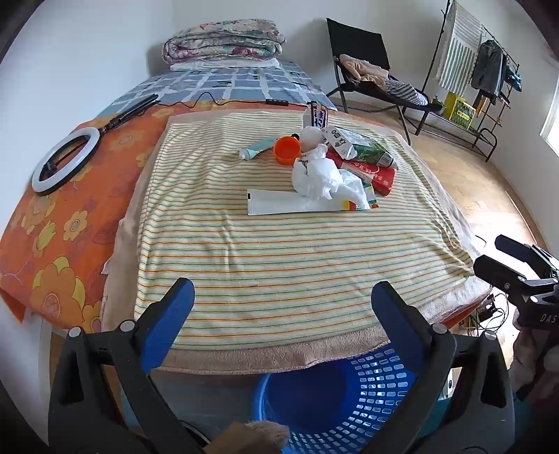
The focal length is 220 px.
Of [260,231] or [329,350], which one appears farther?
[260,231]

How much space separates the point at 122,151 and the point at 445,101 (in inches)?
93.59

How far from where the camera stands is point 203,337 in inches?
6.97

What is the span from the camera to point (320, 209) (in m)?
0.30

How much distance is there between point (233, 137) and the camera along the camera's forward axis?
382 millimetres

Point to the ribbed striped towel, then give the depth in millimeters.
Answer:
[279,251], 251 millimeters

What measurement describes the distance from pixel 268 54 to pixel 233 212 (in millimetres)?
1218

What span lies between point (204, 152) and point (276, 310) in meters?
0.29

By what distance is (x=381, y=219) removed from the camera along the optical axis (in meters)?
0.31

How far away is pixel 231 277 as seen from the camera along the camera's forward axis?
225 mm

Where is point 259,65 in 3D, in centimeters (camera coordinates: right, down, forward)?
(-12.4, -93.2, 104.8)

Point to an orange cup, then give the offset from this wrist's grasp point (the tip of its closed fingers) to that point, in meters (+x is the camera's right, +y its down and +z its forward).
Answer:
(286, 149), offset (0.011, -0.153, 0.213)

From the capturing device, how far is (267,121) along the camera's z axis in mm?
450

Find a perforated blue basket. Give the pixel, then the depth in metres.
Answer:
[349, 395], 0.358 metres

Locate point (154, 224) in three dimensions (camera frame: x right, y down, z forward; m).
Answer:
(-0.162, 0.005, 0.245)

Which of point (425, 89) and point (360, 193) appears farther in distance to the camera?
point (425, 89)

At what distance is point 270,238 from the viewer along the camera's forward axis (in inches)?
10.30

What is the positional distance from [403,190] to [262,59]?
1.18 m

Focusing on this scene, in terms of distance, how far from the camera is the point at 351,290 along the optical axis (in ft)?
0.76

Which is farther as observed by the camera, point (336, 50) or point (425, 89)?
point (425, 89)
